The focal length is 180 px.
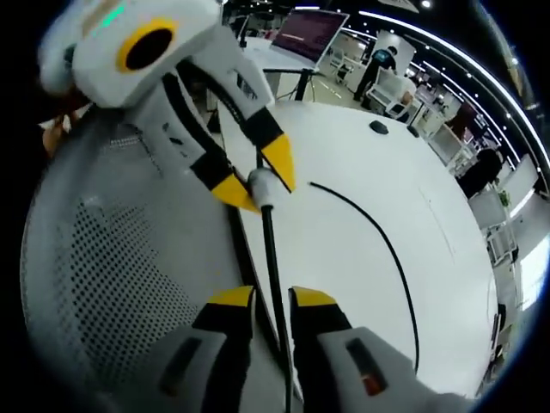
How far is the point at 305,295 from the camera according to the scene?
0.092m

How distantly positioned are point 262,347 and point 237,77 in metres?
0.275

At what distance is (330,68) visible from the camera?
3.390m

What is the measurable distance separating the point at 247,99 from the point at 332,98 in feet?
10.966

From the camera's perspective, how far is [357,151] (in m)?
0.469

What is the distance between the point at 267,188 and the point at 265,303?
175 millimetres

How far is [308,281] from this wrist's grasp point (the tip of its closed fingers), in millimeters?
142

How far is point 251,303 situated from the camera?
88mm

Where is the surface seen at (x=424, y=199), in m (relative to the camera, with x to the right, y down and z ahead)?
(0.479, -0.030, 0.436)

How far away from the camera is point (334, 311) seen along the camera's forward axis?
71 mm

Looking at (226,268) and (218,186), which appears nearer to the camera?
(218,186)

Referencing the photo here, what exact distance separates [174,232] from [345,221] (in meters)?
0.298

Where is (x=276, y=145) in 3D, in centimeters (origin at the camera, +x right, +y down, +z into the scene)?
(0.1, -4.2, 11.6)

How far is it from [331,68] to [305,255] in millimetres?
4933

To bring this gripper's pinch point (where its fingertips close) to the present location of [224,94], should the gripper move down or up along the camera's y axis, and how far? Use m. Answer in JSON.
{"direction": "up", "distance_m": 0.131}

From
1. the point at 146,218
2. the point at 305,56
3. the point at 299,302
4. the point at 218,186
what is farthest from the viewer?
the point at 305,56

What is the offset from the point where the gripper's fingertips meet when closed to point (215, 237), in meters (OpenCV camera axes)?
(-0.095, -0.017, 0.141)

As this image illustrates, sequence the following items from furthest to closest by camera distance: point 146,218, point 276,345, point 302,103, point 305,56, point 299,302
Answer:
point 302,103 > point 305,56 > point 146,218 > point 276,345 > point 299,302

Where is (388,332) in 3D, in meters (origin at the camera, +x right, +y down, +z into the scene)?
(0.201, 0.217, 0.215)

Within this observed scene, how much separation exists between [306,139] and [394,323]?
0.463 m

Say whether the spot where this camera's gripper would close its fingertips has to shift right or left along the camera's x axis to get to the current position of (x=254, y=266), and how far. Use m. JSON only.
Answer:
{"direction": "left", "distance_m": 0.032}

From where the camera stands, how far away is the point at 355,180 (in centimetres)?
39.5

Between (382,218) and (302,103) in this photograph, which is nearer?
(382,218)

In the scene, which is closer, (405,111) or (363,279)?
(363,279)

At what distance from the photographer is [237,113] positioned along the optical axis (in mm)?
100

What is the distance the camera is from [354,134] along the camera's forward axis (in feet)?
1.726

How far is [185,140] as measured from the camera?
94mm
